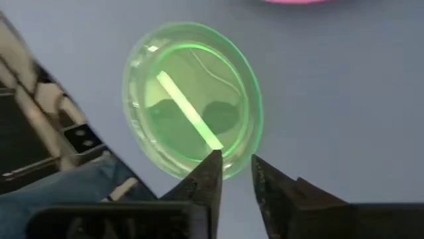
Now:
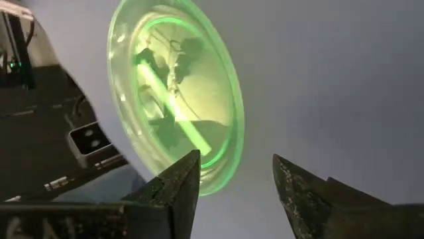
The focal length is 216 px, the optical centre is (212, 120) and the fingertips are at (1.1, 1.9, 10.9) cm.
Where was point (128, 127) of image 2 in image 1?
[139, 131]
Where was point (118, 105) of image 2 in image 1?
[128, 110]
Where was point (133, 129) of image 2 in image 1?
[145, 134]
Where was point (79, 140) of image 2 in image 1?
[72, 139]
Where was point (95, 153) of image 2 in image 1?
[91, 152]
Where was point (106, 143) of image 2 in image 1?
[98, 143]
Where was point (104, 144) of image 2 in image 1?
[96, 143]
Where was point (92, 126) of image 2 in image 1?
[82, 126]
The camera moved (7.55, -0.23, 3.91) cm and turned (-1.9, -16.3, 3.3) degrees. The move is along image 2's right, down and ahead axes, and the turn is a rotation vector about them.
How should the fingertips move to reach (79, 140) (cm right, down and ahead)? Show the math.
Match in image 1: (72, 139)
Lens distortion: small
Corrected for the turn = (72, 139) rotated by (1.9, 16.3, -3.3) degrees = (149, 135)
Parallax in x = 149 − 79 = 70 px
Pixels from centre = 149 − 212 = -63 px
Depth = (focal length × move right − pixels from centre × move ahead) / parallax = (216 × 7.55 − (-63) × 3.91) / 70 = (1630.8 − (-246.33)) / 70 = 1877.13 / 70 = 26.8 cm
Right of the camera ≈ -16.7 cm
Down from the camera ≈ 2.4 cm
Offset = (right, down, depth) − fingertips = (-16.7, 2.4, 26.8) − (1.1, 1.9, 10.9) = (-17.8, 0.5, 15.9) cm
Between the fingers? no
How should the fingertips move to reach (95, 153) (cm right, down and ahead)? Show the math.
Match in image 1: (91, 152)
Lens distortion: small
Corrected for the turn = (91, 152) rotated by (1.9, 16.3, -3.3) degrees = (164, 146)
Parallax in x = 164 − 95 = 69 px
Pixels from centre = 164 − 212 = -48 px
Depth = (focal length × move right − pixels from centre × move ahead) / parallax = (216 × 7.55 − (-48) × 3.91) / 69 = (1630.8 − (-187.68)) / 69 = 1818.48 / 69 = 26.4 cm
Right of the camera = (x − centre x) × depth / focal length = (95 − 212) × 26.4 / 216 = -14.3 cm
Down from the camera = (y − centre y) × depth / focal length = (153 − 120) × 26.4 / 216 = 4.0 cm
Offset = (right, down, depth) − fingertips = (-14.3, 4.0, 26.4) − (1.1, 1.9, 10.9) = (-15.4, 2.1, 15.5) cm
Between the fingers? no
